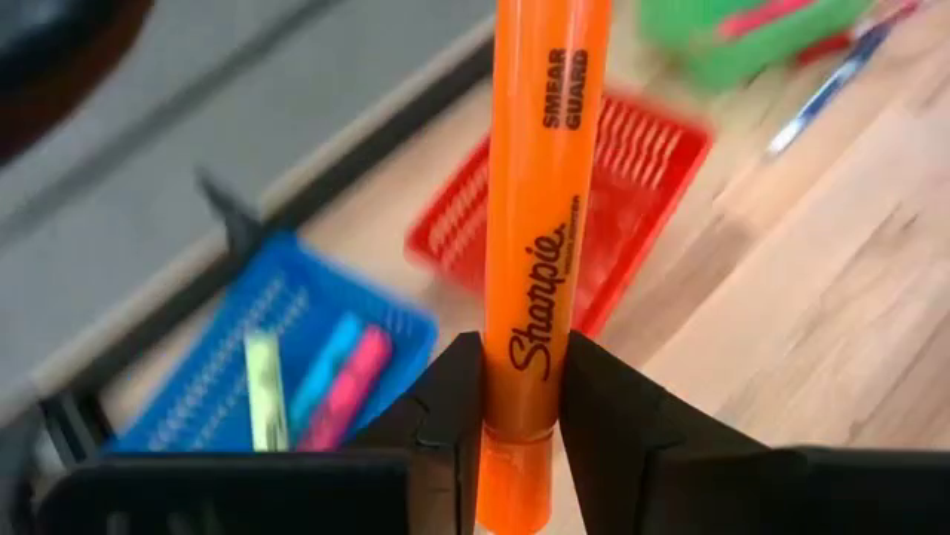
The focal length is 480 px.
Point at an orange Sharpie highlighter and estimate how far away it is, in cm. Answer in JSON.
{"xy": [541, 223], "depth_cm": 7.6}
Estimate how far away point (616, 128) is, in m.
0.299
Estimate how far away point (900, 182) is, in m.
0.301
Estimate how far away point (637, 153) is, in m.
0.302
